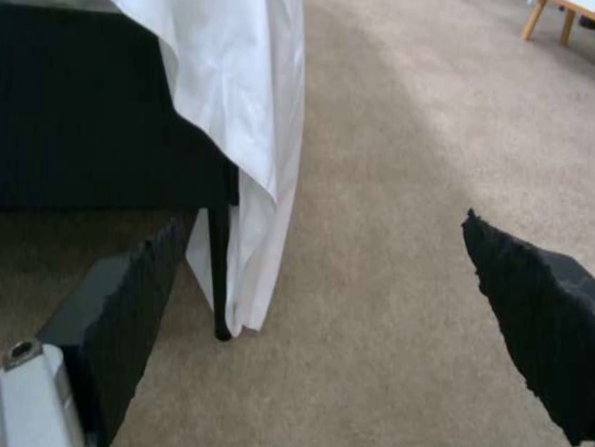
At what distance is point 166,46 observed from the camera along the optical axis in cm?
24.9

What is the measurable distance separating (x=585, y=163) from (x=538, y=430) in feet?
2.35

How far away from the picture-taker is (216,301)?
18.44 inches

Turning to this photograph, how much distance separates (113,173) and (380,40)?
4.527 ft

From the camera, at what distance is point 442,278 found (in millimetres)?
594

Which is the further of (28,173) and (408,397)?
(408,397)

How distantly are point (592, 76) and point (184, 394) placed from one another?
172.9 centimetres

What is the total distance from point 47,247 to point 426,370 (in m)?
0.63

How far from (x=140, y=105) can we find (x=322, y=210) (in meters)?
0.43

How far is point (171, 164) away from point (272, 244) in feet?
0.49

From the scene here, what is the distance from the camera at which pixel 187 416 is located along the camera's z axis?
425mm

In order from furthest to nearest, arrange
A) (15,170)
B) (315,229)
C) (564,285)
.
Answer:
(315,229) → (15,170) → (564,285)

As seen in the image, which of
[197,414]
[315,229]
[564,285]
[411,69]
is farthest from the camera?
[411,69]

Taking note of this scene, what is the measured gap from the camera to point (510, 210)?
742 mm

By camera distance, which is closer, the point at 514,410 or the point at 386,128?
the point at 514,410

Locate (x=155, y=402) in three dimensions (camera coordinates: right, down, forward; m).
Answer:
(-0.181, 0.170, 0.433)

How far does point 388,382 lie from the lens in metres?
0.47

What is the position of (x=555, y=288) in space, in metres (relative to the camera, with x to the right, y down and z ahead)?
(0.064, 0.012, 0.084)

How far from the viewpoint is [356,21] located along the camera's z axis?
1.65 m

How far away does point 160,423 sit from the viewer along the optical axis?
1.369 ft

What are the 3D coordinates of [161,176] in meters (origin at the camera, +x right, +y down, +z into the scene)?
(-0.139, -0.036, 0.352)

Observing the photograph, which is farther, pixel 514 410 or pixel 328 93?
pixel 328 93

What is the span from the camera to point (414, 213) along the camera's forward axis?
0.71m
